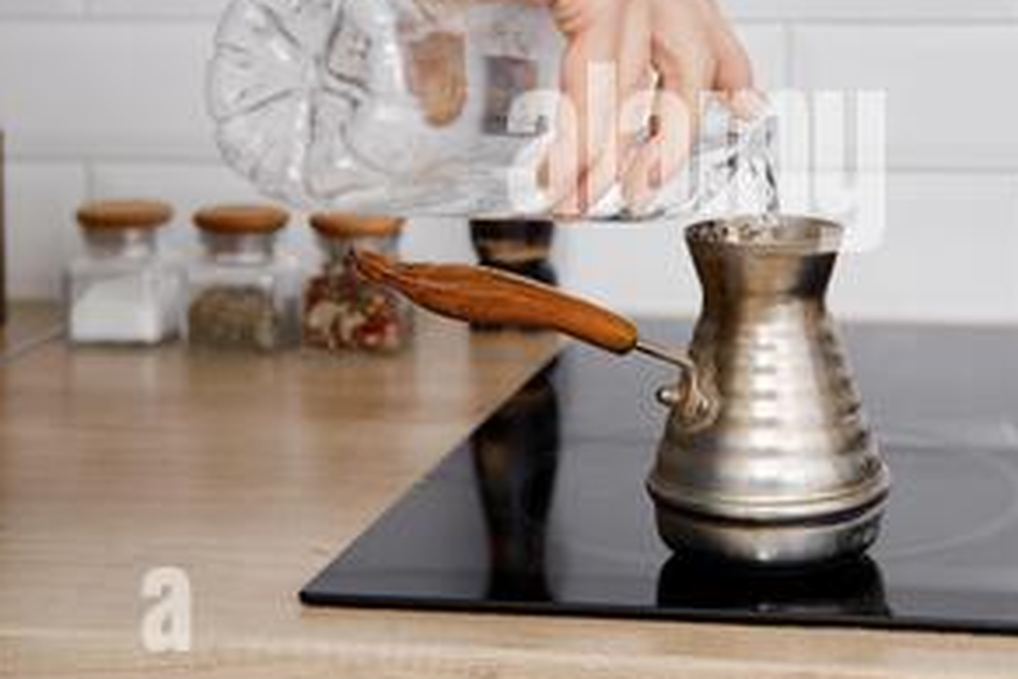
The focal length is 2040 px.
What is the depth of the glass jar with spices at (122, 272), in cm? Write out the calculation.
Edges: (122, 198), (122, 345)
True size ≈ 10.3 cm
Size in pixels = 345 - 198 = 147 px
Distance from the camera = focal length · true size / size in pixels = 2040 · 10.3 / 147 = 142.9 cm
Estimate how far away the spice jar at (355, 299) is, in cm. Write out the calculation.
Edges: (356, 213), (357, 352)
True size ≈ 9.5 cm
Size in pixels = √((357 - 356)² + (352 - 213)²) = 139 px
Distance from the camera = focal length · true size / size in pixels = 2040 · 9.5 / 139 = 139.4 cm
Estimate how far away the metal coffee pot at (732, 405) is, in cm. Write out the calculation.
Edges: (352, 261), (837, 261)
True size ≈ 23.0 cm
Size in pixels = 837 - 352 = 485 px
Distance from the camera = focal length · true size / size in pixels = 2040 · 23.0 / 485 = 96.7 cm
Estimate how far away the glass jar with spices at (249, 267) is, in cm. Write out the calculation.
Edges: (241, 202), (241, 350)
True size ≈ 10.3 cm
Size in pixels = 350 - 202 = 148 px
Distance from the camera = focal length · true size / size in pixels = 2040 · 10.3 / 148 = 142.0 cm
